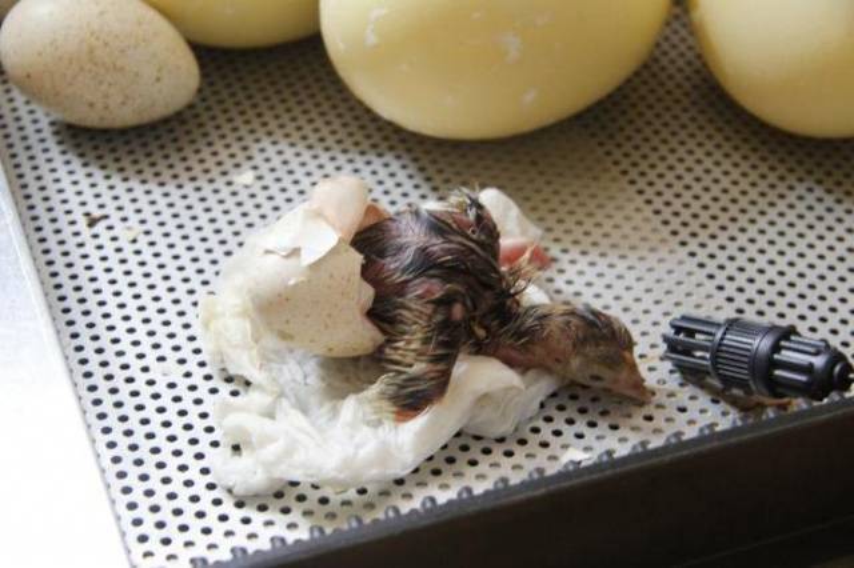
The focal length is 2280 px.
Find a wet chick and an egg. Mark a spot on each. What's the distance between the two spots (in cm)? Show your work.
Wet chick: at (473, 311), depth ≈ 62.1 cm
Egg: at (295, 288), depth ≈ 60.3 cm
Offset in the image plane ≈ 4.8 cm
Depth offset = 62.1 - 60.3 = 1.8 cm
Total distance = sqrt(offset in the image plane^2 + depth offset^2) = sqrt(4.8^2 + 1.8^2) = 5.1 cm
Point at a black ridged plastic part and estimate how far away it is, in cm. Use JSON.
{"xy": [757, 358], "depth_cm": 62.2}
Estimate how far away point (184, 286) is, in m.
0.67
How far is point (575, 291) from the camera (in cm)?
67.4
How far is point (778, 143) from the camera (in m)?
0.74
